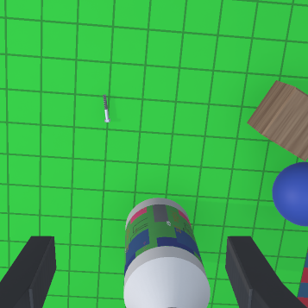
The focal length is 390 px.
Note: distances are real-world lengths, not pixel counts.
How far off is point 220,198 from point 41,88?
0.639ft

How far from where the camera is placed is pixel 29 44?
0.330 metres

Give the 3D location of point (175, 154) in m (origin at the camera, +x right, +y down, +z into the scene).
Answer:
(0.020, 0.001, 0.367)

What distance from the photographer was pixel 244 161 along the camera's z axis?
373mm

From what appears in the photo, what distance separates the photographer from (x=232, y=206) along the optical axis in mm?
386

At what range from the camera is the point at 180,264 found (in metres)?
0.279

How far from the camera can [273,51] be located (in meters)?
0.343

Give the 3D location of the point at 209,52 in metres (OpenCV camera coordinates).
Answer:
(0.048, -0.087, 0.340)

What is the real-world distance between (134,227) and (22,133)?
0.132m

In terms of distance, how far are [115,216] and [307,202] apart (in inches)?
6.82

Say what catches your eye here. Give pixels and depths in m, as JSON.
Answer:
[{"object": "bottle", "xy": [164, 274], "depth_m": 0.273}, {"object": "block", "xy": [292, 119], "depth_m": 0.316}, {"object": "bolt", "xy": [106, 110], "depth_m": 0.347}, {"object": "ball", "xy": [306, 194], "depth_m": 0.328}]

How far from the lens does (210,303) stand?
41.8cm

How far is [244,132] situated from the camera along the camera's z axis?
0.364 m

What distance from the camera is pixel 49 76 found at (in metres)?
0.339
